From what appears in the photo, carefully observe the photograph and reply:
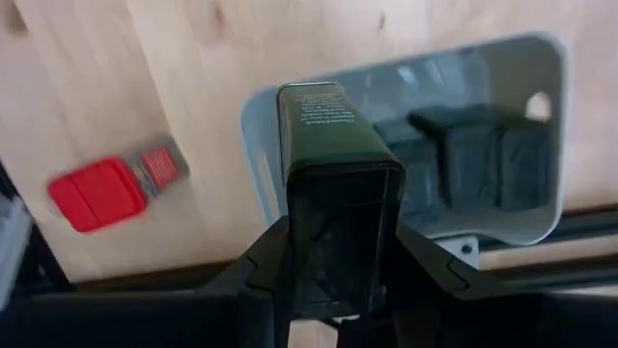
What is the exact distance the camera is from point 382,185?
0.263 feet

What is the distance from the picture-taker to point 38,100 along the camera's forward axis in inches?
11.28

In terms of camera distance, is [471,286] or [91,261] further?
[91,261]

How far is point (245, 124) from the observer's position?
7.89 inches

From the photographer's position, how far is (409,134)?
0.215m

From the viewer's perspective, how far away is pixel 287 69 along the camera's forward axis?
10.34 inches

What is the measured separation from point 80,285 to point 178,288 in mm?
126

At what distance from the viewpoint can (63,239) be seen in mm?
336

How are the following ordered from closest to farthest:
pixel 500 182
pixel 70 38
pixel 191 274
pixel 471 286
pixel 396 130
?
pixel 471 286 < pixel 500 182 < pixel 396 130 < pixel 70 38 < pixel 191 274

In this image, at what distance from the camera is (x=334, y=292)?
3.78 inches

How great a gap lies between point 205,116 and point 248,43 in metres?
0.074

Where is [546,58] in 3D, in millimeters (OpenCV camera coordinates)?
(135, -66, 180)

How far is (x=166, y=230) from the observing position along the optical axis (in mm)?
323

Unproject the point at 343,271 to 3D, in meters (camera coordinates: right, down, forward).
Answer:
(0.010, 0.029, 0.092)

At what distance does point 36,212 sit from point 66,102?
5.10 inches

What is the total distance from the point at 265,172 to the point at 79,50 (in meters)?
0.204

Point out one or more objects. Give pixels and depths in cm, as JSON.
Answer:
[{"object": "red box", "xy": [97, 193], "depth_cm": 22.2}, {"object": "grey tray", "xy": [548, 72], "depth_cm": 18.3}]

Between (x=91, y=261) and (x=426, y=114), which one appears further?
(x=91, y=261)
